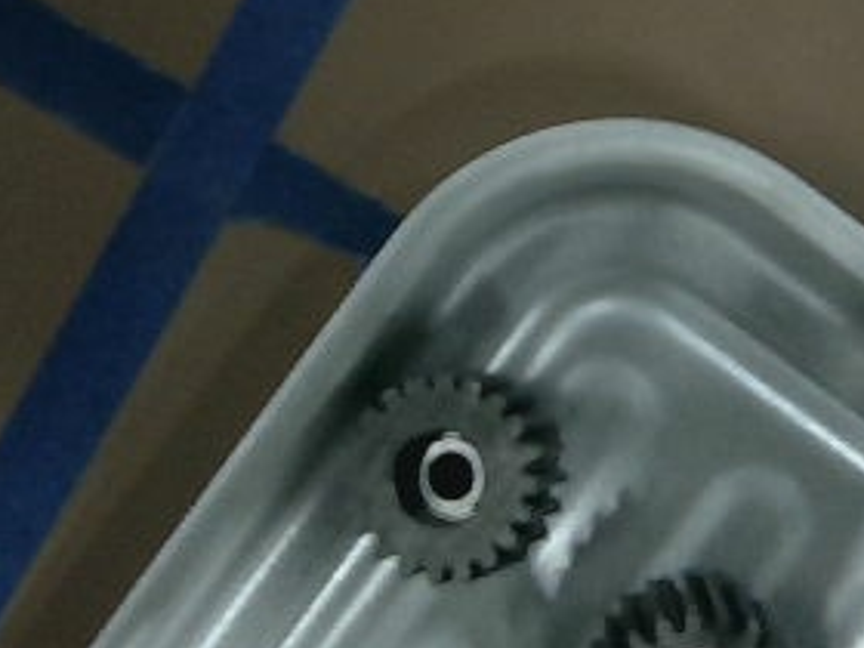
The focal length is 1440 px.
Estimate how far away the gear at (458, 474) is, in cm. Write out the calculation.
Actual size: about 2.0 cm
Opposite edges: (458, 378), (458, 578)
Size in the image = 578 - 378 = 200 px
Distance from the camera = focal length * actual size / size in the image = 1440 * 2.0 / 200 = 14.4 cm
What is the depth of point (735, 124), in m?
0.16
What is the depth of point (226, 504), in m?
0.15
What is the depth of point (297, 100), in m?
0.15
